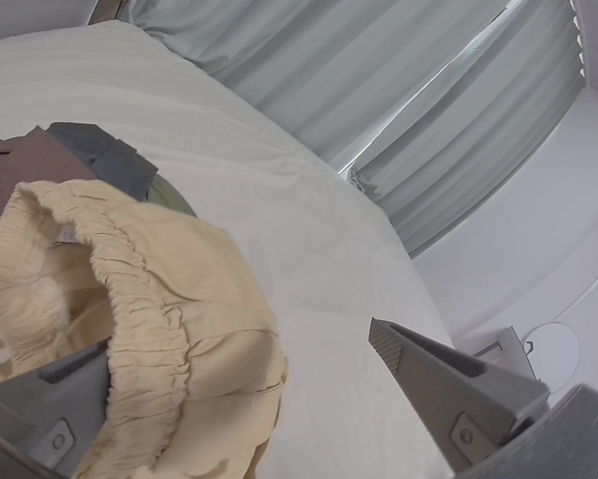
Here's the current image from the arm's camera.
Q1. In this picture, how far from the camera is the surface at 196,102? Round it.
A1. 21 in.

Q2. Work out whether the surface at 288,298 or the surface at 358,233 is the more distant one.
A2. The surface at 358,233.

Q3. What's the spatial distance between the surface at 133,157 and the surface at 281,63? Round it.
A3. 38 in.

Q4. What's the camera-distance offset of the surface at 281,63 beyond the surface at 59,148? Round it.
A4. 29 in.

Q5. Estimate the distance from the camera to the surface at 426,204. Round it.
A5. 69 in.

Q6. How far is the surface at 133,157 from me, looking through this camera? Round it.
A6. 9 in.

